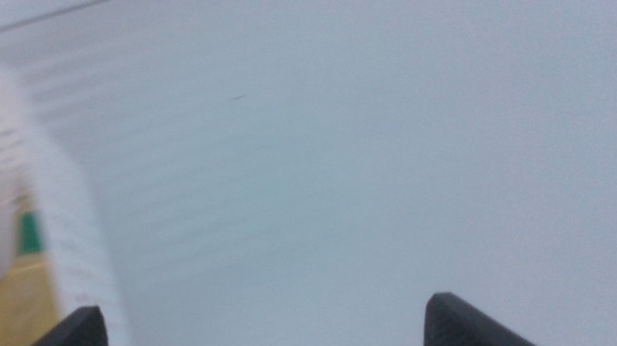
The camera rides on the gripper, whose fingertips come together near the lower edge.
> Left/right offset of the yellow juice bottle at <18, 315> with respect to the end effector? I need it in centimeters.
Left by 15.1 centimeters.
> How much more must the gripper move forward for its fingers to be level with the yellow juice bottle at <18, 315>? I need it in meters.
~0.180 meters.
